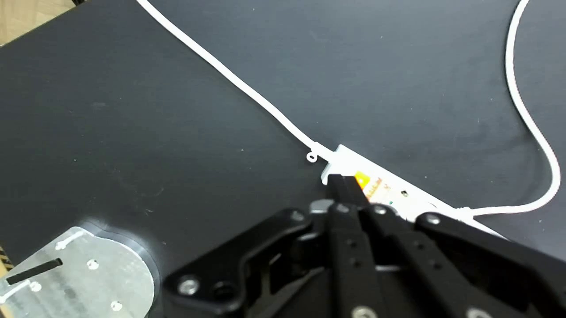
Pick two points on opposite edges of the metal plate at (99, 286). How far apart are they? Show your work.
Real size ~ 21.3 cm
Edges: (9, 272), (151, 272)
Apparent size = 151 - 9 = 142 px
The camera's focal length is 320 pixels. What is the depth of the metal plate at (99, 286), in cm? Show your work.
Depth = focal length * real size / apparent size = 320 * 21.3 / 142 = 48.0 cm
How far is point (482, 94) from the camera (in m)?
0.393
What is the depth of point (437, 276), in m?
0.084
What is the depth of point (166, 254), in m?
0.469
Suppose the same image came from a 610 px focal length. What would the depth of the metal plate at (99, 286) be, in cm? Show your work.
Depth = focal length * real size / apparent size = 610 * 21.3 / 142 = 91.5 cm
